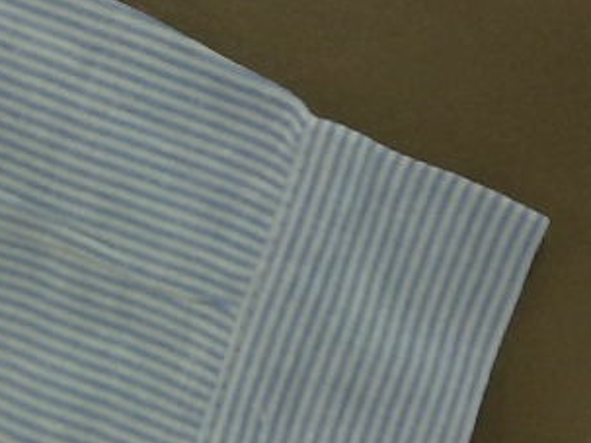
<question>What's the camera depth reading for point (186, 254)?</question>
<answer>15.8 cm</answer>
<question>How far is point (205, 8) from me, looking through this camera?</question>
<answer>15.8 cm</answer>
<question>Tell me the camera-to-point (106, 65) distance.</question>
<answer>15.5 cm</answer>
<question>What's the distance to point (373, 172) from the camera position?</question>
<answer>15.8 cm</answer>
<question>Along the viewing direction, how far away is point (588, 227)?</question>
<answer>16.4 cm</answer>
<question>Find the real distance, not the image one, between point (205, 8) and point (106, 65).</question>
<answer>2.0 cm</answer>
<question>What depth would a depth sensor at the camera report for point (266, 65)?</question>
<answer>15.9 cm</answer>
